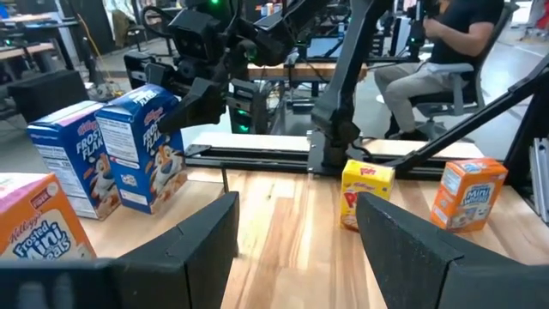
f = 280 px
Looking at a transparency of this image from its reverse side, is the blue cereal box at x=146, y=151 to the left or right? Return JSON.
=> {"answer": "right"}
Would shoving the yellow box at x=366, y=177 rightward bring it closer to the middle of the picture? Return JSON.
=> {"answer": "no"}
